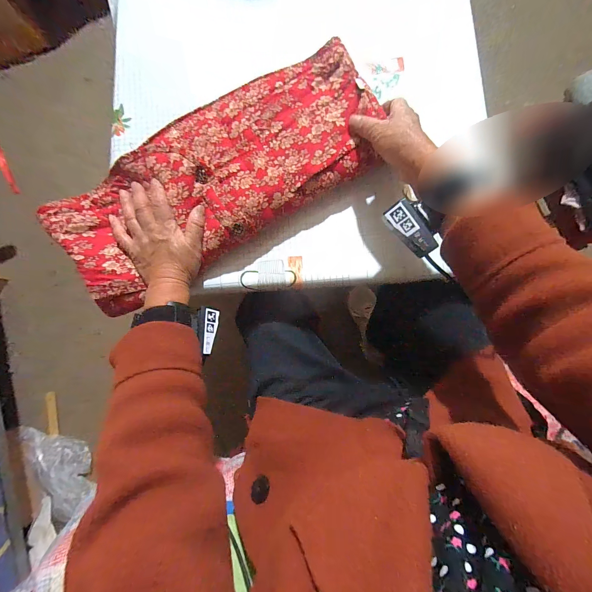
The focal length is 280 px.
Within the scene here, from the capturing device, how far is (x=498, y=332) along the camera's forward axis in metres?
0.259

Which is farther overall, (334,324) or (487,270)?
(334,324)

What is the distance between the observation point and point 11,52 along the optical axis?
109.2 centimetres

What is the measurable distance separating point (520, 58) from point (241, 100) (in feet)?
5.990

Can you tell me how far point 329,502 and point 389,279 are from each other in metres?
0.296

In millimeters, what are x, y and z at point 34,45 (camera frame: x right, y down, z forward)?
(-1093, -1048, 1155)

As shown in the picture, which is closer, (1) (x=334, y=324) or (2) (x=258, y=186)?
(2) (x=258, y=186)

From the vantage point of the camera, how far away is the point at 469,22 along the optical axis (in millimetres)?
448

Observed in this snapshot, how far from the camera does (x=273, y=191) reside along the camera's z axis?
37.9 centimetres

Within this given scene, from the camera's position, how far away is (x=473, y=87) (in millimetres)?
437

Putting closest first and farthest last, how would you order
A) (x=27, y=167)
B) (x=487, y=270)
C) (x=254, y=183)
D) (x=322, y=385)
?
(x=487, y=270), (x=254, y=183), (x=322, y=385), (x=27, y=167)

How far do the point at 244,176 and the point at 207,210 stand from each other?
2.66 inches

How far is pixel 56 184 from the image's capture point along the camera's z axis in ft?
4.151

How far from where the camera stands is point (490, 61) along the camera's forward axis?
4.842ft

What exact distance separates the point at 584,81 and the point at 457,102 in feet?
1.039

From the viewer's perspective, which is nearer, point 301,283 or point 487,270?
point 487,270

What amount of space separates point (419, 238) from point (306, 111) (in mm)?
236

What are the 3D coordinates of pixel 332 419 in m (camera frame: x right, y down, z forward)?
(0.048, 0.165, 0.368)

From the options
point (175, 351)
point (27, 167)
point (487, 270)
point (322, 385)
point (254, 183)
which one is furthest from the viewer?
point (27, 167)

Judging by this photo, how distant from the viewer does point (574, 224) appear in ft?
1.751

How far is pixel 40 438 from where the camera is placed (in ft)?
2.787

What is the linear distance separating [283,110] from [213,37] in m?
0.228

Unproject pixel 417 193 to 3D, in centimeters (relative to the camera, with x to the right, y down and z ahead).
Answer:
(14.0, -11.9, 31.9)
